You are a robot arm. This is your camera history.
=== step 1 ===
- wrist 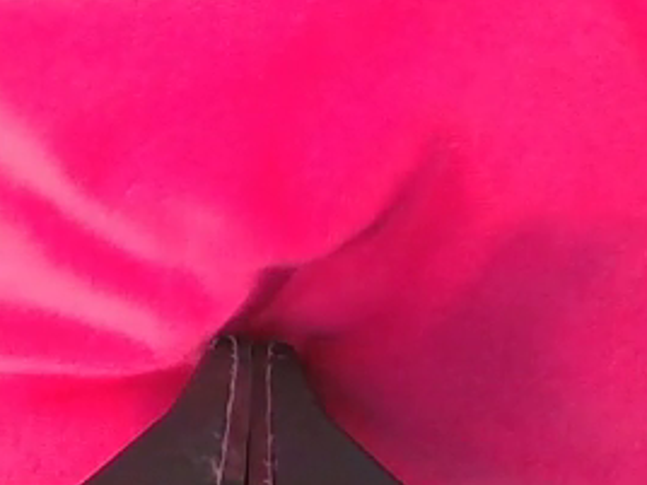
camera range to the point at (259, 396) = 0.120 m
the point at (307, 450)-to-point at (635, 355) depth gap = 0.042 m
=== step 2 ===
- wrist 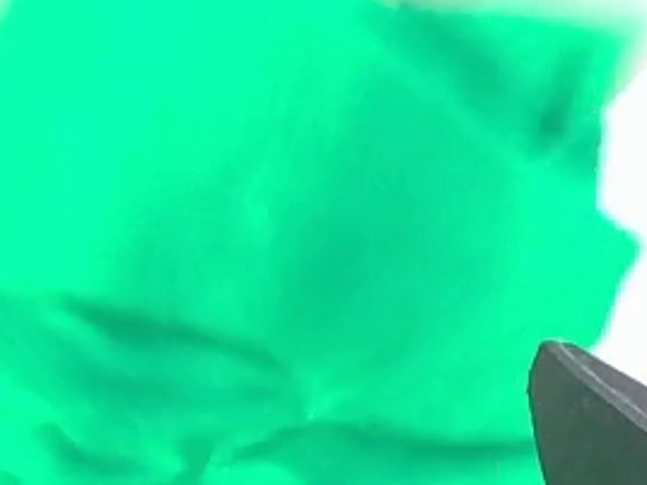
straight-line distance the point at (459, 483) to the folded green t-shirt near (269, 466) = 0.053 m
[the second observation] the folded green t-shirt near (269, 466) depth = 0.265 m
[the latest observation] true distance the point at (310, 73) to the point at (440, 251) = 0.062 m
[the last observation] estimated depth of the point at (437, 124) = 0.265 m
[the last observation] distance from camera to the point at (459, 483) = 0.261 m
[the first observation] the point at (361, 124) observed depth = 0.129 m
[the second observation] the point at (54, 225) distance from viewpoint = 0.266 m
